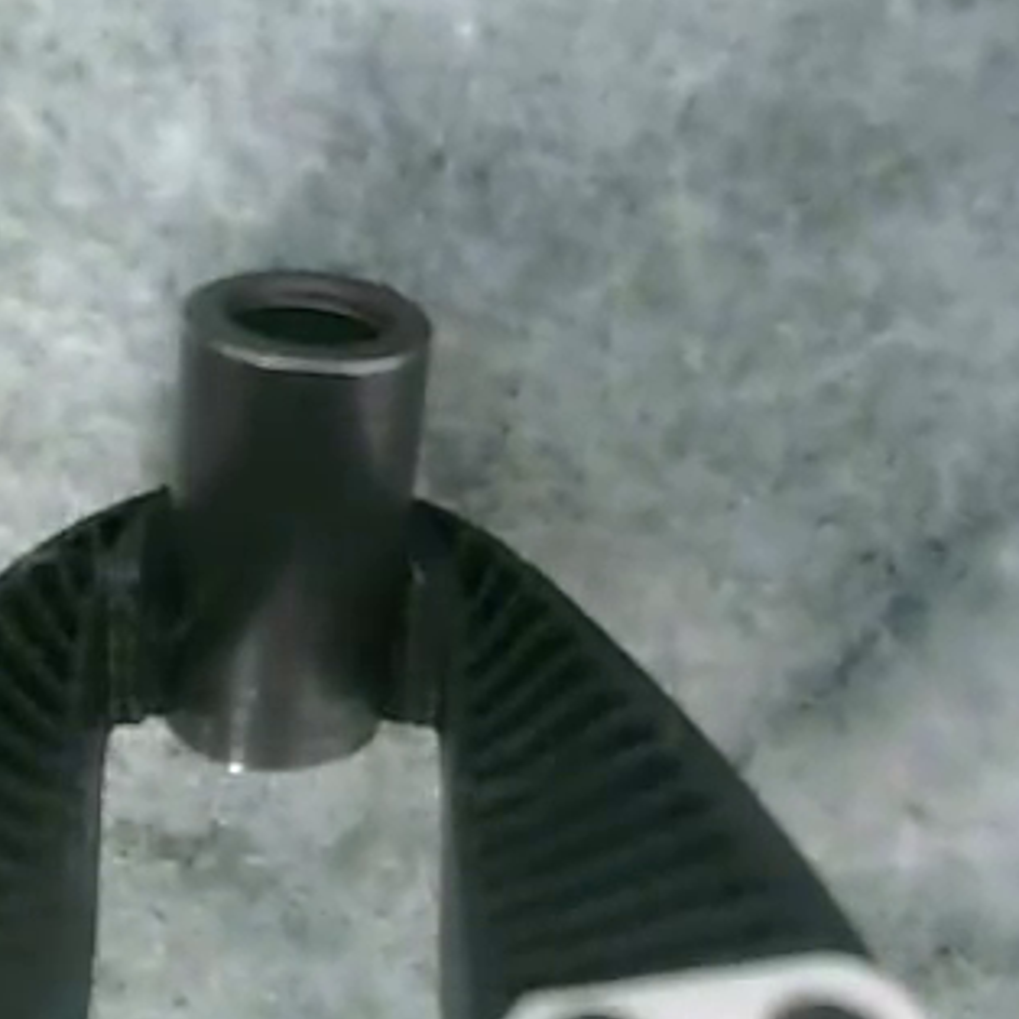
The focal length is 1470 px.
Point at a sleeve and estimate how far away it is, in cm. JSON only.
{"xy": [300, 404], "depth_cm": 9.9}
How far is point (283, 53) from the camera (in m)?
0.111
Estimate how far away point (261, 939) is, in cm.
13.6
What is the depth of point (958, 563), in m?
0.124
